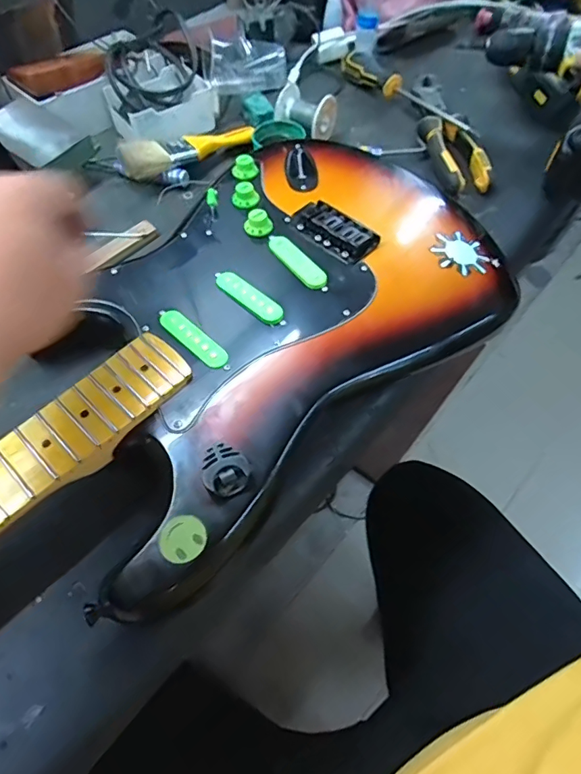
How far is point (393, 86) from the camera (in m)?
0.603
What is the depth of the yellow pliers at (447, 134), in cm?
57.5
